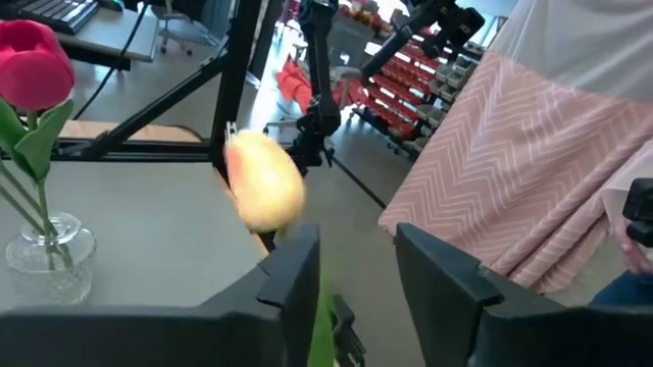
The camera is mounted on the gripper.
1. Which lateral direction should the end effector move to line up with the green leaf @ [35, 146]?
Left.
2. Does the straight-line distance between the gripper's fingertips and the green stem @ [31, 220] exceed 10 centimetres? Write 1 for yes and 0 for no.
1
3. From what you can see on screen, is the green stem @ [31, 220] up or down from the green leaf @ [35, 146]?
Down.
